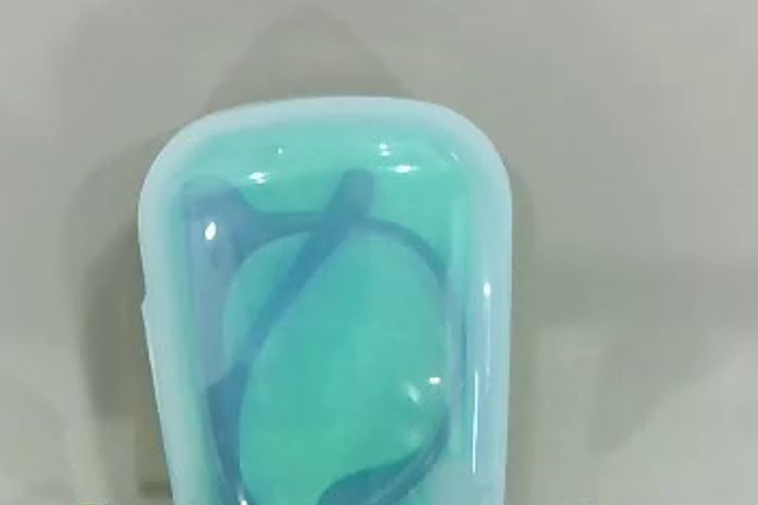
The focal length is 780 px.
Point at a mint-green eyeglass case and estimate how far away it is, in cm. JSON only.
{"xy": [325, 238], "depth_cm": 12.5}
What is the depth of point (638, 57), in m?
0.146
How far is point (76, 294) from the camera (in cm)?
14.8
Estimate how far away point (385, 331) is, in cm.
13.2
